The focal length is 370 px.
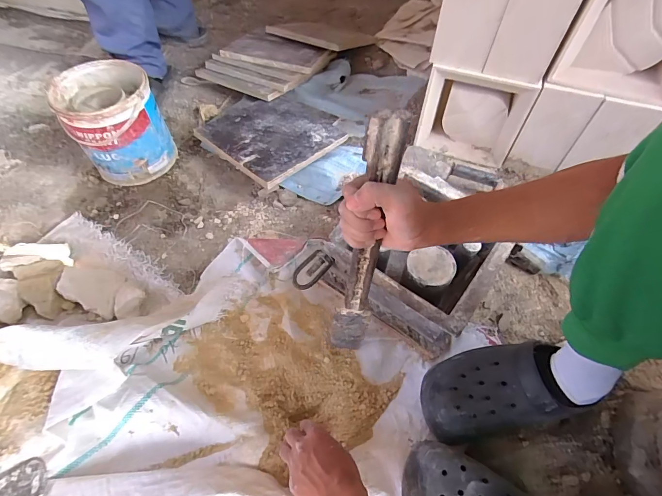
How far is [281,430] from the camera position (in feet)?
1.761

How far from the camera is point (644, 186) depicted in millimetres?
242

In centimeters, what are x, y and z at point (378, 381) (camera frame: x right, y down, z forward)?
(7.6, 21.6, 58.8)

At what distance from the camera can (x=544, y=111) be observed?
70.2 cm

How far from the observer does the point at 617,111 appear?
0.666m

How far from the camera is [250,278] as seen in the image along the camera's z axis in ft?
2.228

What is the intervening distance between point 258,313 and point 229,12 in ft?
3.812

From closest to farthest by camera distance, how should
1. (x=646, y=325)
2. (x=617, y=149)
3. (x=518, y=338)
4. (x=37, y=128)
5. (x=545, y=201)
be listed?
(x=646, y=325) → (x=545, y=201) → (x=518, y=338) → (x=617, y=149) → (x=37, y=128)

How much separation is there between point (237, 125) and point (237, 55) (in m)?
0.237

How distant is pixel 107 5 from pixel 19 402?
0.810m

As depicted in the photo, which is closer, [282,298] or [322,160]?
[282,298]

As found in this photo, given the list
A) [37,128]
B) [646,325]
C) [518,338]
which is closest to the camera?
[646,325]

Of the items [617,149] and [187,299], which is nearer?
[187,299]

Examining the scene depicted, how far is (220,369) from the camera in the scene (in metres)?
0.588

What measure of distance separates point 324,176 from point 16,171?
67.6cm

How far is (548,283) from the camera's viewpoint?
0.690m

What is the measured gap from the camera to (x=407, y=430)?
0.516 m

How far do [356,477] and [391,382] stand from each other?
19.1 centimetres

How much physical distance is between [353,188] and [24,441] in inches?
22.74

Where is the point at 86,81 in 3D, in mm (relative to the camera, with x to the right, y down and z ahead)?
(-488, -333, 730)

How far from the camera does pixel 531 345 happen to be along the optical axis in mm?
522

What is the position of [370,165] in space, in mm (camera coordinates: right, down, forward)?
(36, -76, 336)

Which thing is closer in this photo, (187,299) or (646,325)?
(646,325)
